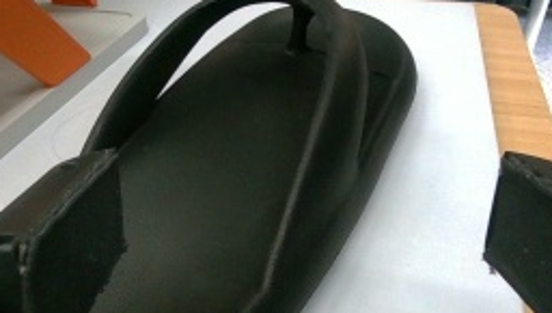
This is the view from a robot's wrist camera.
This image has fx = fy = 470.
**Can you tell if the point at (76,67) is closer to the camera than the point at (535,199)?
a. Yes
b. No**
b

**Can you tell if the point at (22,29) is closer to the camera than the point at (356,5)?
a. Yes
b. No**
a

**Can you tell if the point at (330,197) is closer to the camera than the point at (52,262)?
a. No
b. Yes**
a

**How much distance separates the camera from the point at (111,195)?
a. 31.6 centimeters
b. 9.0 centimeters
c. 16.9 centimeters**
b

